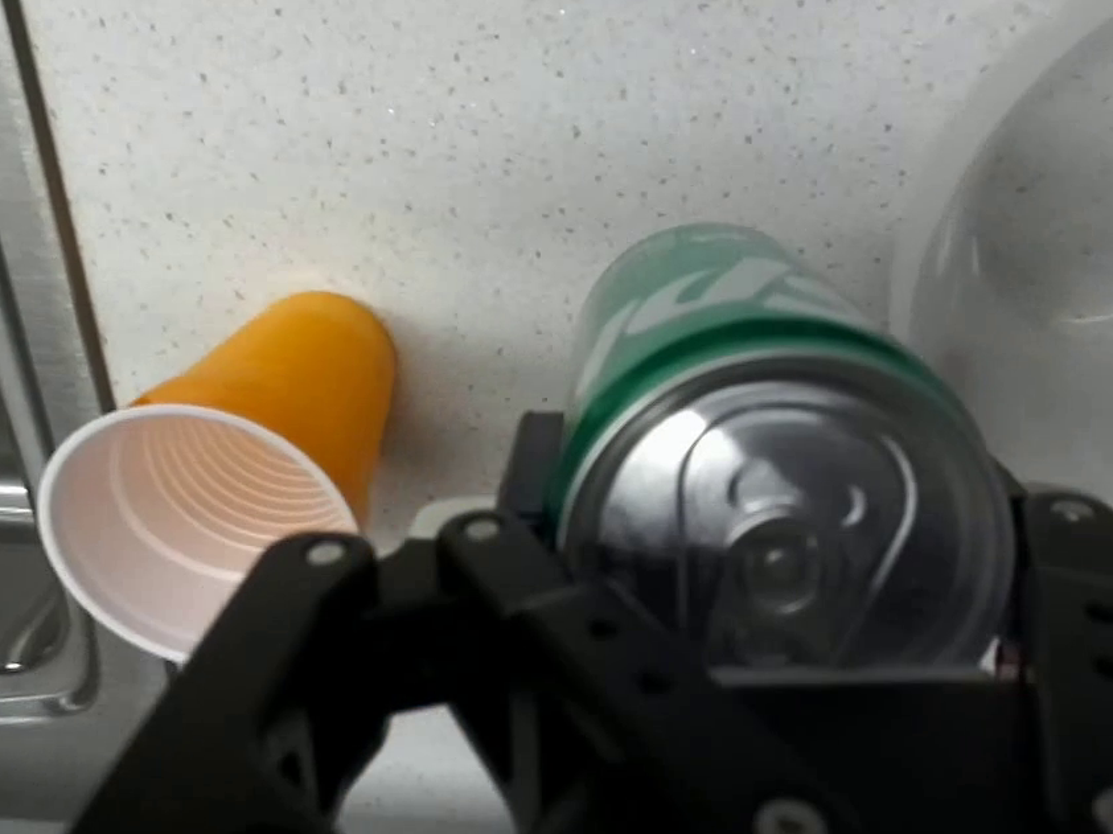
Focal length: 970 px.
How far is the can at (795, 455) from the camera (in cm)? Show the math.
Physical size ≈ 5.7 cm
Edge pixels: (568, 421), (1003, 487)
Size in the image = √((1003 - 568)² + (487 - 421)²) = 440 px
Distance = focal length · physical size / size in the image = 970 · 5.7 / 440 = 12.6 cm
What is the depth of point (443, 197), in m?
0.35
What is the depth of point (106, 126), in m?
0.35
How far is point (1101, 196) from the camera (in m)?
0.33
